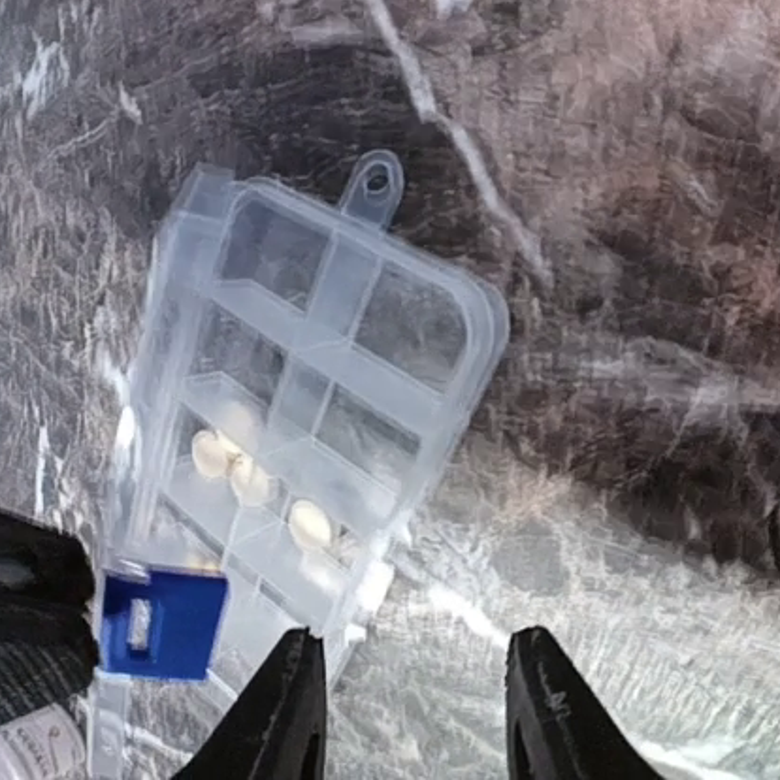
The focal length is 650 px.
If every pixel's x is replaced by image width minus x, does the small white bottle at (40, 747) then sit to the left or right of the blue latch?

right

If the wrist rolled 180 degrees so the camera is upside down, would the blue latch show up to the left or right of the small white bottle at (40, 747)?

left

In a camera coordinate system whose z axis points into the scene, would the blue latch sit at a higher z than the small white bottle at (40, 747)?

no

